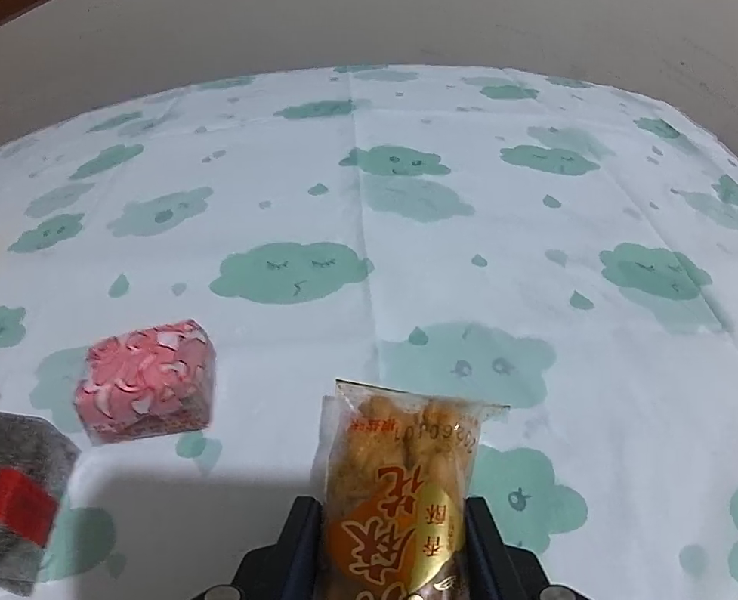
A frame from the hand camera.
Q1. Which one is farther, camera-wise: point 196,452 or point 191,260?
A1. point 191,260

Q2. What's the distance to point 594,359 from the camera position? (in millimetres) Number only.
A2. 168

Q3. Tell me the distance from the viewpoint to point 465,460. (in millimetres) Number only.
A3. 109

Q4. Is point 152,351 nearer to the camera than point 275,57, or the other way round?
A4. point 152,351

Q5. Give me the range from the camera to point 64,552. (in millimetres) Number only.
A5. 115

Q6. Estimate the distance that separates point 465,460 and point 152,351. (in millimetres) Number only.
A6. 106

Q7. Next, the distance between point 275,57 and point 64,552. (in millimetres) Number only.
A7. 1124

